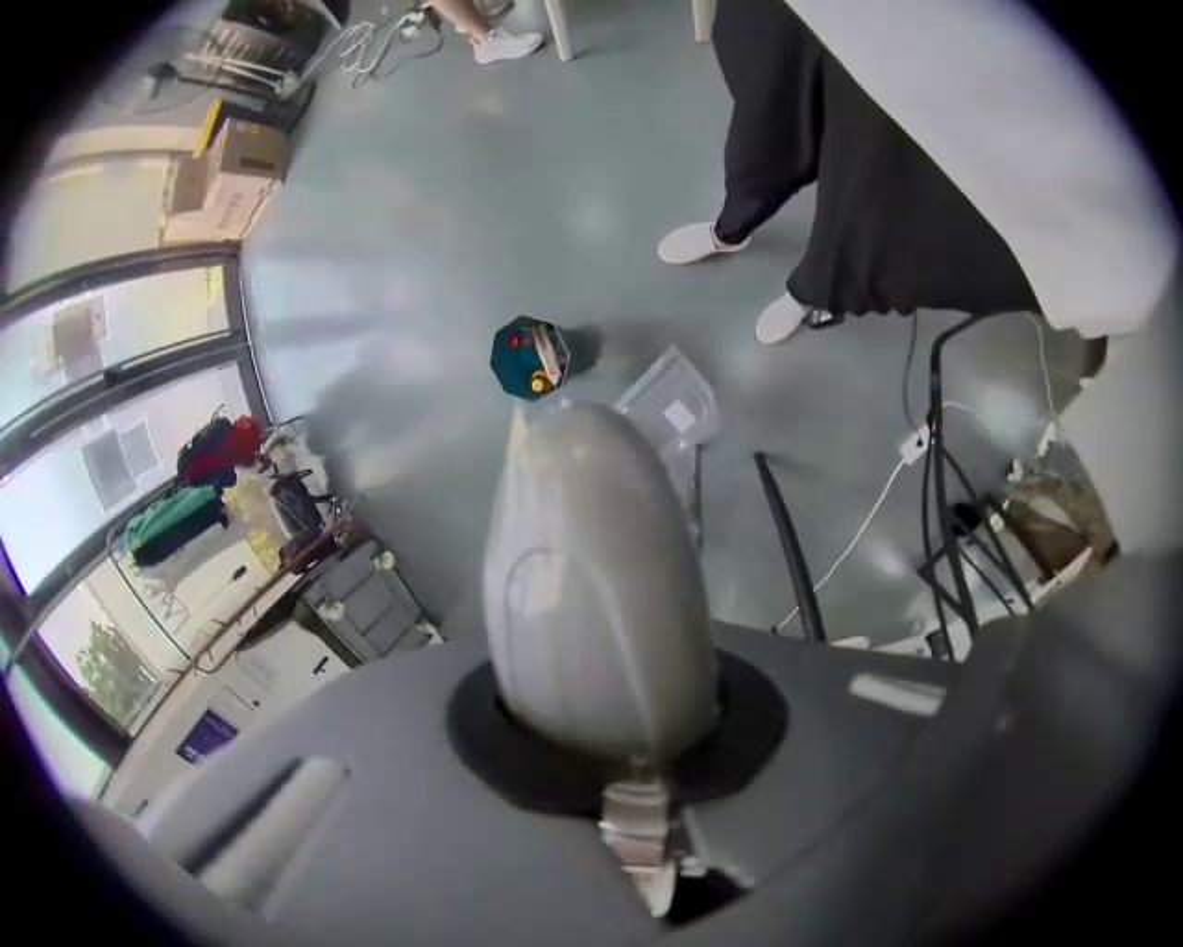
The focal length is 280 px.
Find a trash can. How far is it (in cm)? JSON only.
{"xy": [529, 356], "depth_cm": 80.6}
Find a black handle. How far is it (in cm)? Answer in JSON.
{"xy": [788, 542], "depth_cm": 65.0}
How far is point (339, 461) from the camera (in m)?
1.427
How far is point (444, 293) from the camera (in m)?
0.881
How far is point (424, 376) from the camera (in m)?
1.054
